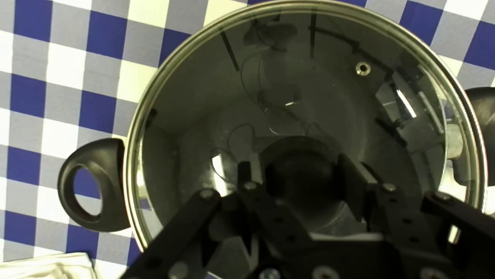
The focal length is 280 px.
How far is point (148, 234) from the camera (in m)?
0.21
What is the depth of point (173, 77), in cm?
21.0
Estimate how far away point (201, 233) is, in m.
0.10
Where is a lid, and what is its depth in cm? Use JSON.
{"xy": [304, 74], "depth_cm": 20.3}
